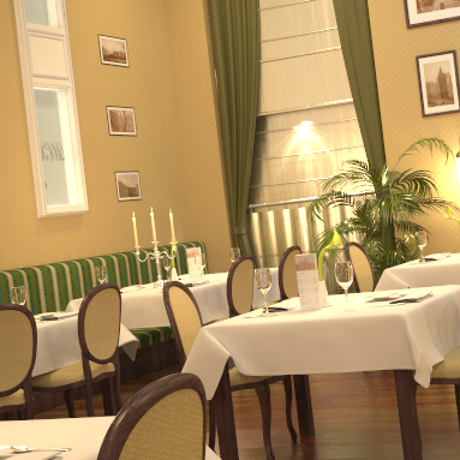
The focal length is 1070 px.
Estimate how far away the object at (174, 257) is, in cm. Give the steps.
Edges: (172, 233), (171, 280)
True span ≈ 38.5 cm
Apparent span = √((172 - 171)² + (280 - 233)²) = 47 px
Depth = focal length · true span / apparent span = 1070 · 38.5 / 47 = 876.5 cm
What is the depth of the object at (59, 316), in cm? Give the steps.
Edges: (36, 318), (77, 315)
True span ≈ 25.5 cm
Apparent span = √((77 - 36)² + (318 - 315)²) = 41 px
Depth = focal length · true span / apparent span = 1070 · 25.5 / 41 = 665.5 cm
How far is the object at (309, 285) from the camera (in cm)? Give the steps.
Edges: (305, 253), (312, 310)
True span ≈ 28.2 cm
Apparent span = √((312 - 305)² + (310 - 253)²) = 57 px
Depth = focal length · true span / apparent span = 1070 · 28.2 / 57 = 529.4 cm
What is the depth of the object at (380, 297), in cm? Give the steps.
Edges: (365, 300), (399, 296)
True span ≈ 17.1 cm
Apparent span = √((399 - 365)² + (300 - 296)²) = 34 px
Depth = focal length · true span / apparent span = 1070 · 17.1 / 34 = 538.1 cm
